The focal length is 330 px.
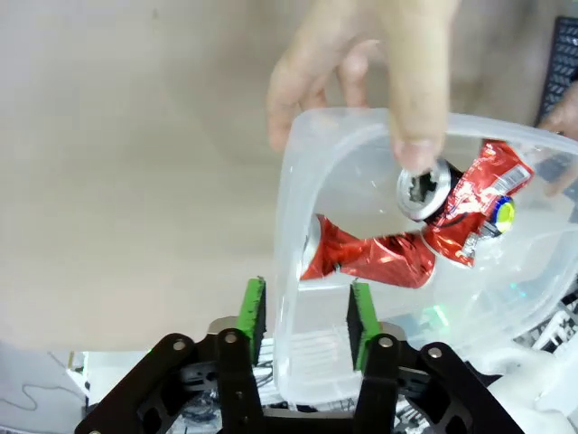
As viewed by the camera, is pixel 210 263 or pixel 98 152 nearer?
pixel 98 152

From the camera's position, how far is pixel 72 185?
0.29 metres

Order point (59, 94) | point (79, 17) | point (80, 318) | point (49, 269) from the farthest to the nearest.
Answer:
point (80, 318) > point (49, 269) > point (59, 94) > point (79, 17)

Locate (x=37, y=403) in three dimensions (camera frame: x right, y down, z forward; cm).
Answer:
(-196.9, 142.0, 170.9)

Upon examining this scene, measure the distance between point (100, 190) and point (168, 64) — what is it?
0.476 feet

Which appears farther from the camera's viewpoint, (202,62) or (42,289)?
(42,289)

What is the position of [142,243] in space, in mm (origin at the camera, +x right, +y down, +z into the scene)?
(-166, 25, 345)

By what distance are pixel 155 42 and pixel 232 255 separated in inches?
9.84

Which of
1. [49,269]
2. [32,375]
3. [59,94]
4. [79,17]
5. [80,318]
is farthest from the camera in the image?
[32,375]

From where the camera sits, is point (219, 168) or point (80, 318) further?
point (80, 318)

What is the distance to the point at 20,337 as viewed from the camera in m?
0.36

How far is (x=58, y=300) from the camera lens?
1.150 ft

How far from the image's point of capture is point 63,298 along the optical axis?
13.82 inches

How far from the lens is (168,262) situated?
366 millimetres

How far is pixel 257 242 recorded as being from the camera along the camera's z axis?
1.267 feet

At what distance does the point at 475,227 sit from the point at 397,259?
0.05m

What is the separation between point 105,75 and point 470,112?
42.4cm

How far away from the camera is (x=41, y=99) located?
0.23 m

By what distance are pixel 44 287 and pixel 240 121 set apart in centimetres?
32.8

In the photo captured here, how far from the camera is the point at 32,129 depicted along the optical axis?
24.4cm

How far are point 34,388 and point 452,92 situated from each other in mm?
2772

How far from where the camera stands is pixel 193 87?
10.90 inches

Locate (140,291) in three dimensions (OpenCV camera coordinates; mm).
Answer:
(-187, 87, 377)
